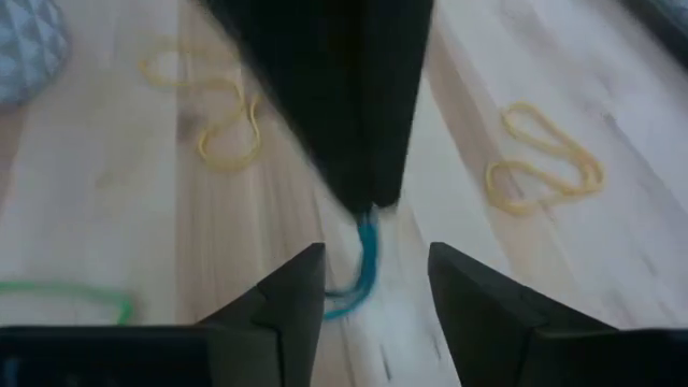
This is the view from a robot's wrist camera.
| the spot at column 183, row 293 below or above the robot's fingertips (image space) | below |
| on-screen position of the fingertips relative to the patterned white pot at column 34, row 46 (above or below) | below |
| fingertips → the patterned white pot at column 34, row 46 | 9.8 in |
